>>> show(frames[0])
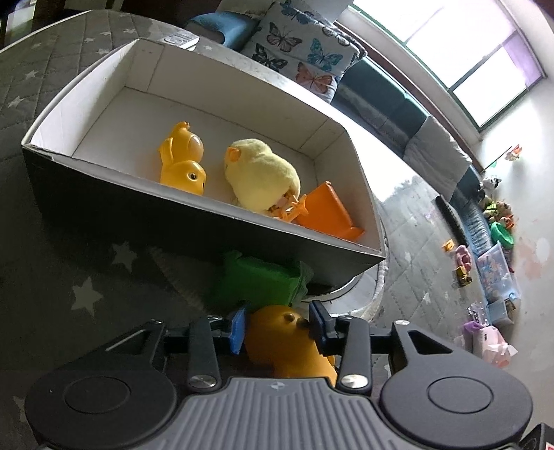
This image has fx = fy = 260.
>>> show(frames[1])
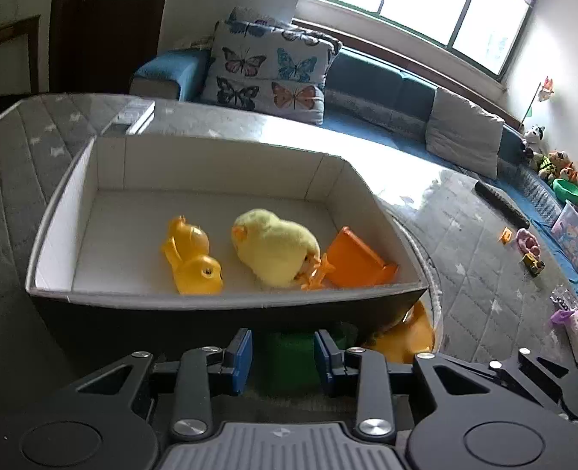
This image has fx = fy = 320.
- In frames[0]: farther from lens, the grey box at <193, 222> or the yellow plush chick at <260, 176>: The yellow plush chick
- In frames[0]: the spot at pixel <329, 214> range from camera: 24 centimeters
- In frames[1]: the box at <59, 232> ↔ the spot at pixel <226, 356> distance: 17 centimeters
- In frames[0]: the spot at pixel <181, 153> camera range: 19 centimeters
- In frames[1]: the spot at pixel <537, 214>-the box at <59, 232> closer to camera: The box at <59, 232>
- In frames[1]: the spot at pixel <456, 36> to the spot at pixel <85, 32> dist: 295 centimeters
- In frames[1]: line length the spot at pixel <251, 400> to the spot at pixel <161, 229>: 17 centimeters
